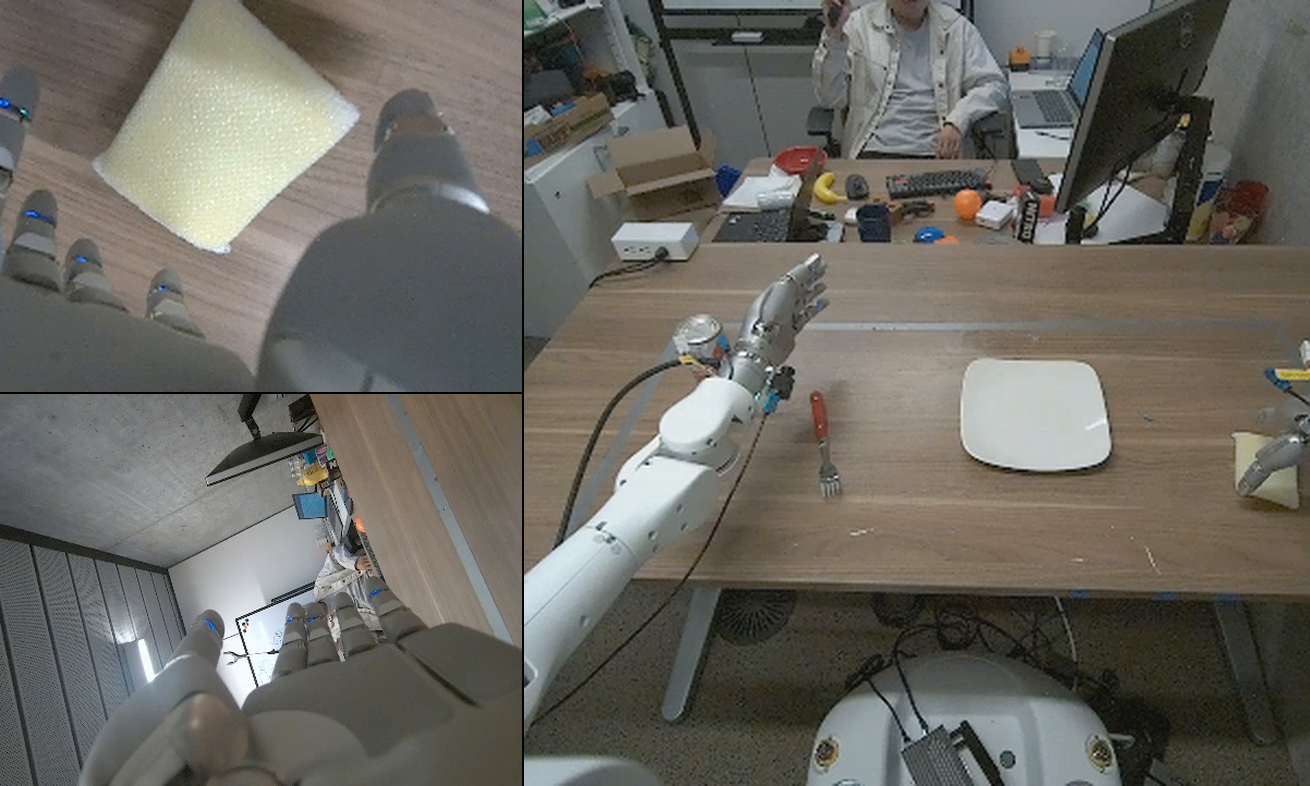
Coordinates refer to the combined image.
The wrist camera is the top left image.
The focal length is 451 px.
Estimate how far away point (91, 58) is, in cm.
20.6
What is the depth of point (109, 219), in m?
0.263
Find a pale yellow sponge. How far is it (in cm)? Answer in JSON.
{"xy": [227, 115], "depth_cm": 17.7}
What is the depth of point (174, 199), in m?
0.209
